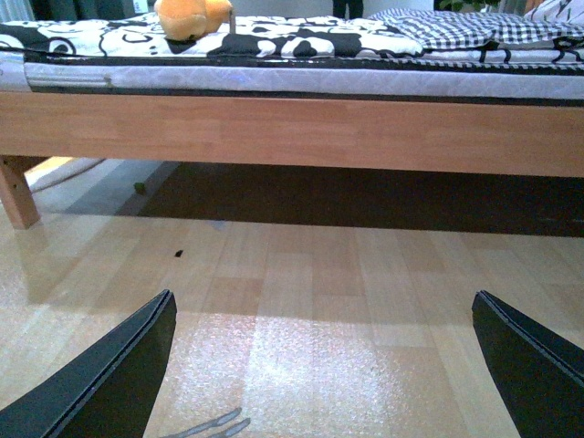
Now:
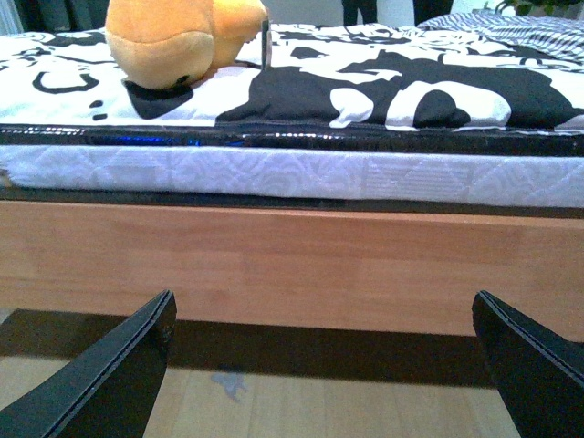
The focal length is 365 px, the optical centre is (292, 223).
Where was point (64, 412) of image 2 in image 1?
on the gripper
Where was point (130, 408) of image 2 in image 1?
on the gripper
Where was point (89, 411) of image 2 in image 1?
on the gripper
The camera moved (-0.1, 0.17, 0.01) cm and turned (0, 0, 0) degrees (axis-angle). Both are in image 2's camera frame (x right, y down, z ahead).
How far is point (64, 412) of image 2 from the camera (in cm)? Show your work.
Match in image 1: it moves with the camera, so can't triangulate
Depth by eye ≈ 5.9 cm
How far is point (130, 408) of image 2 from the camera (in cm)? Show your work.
Match in image 1: it moves with the camera, so can't triangulate
Depth by eye ≈ 7.4 cm
